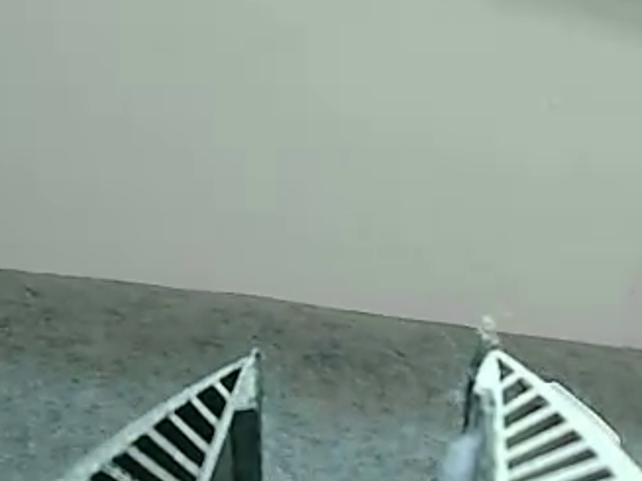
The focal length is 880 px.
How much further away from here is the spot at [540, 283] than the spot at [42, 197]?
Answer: ~16.4 cm
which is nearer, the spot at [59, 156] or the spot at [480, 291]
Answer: the spot at [59, 156]
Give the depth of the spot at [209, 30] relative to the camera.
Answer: ~56.7 cm
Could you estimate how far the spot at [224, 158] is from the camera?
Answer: ~61.4 cm
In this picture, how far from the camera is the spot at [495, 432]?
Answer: ~10.7 cm
